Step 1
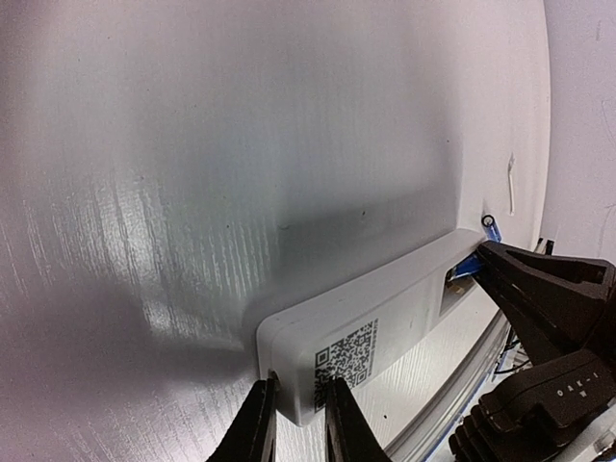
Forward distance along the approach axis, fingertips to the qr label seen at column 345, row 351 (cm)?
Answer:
0.6 cm
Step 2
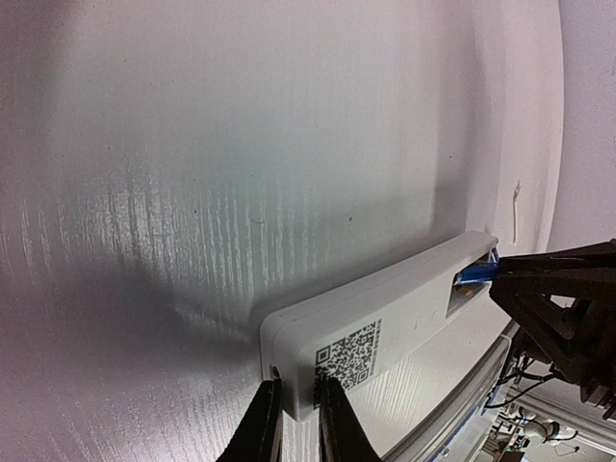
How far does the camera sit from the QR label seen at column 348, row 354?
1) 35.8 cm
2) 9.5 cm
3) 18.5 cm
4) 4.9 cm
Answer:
2)
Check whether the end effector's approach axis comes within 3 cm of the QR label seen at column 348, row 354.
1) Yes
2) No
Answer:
1)
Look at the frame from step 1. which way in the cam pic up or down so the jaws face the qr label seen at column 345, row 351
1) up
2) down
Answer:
1)
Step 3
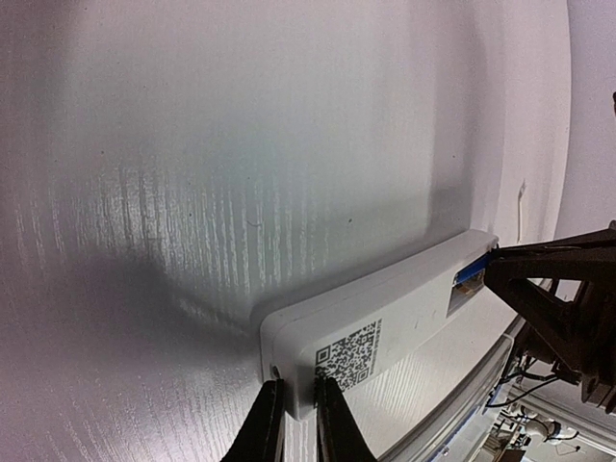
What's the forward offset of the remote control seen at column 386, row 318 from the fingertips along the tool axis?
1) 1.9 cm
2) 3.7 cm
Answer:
1)
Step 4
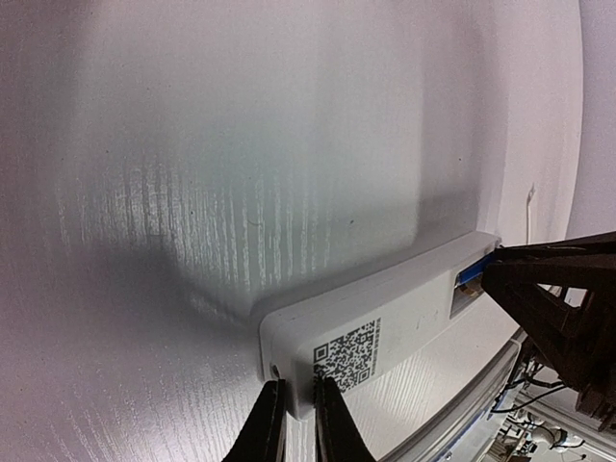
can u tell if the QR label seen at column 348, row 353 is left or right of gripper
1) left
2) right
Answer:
2)
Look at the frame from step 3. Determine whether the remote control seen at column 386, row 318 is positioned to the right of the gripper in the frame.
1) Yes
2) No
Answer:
1)
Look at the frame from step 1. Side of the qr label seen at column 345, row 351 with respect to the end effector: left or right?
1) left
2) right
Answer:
2)
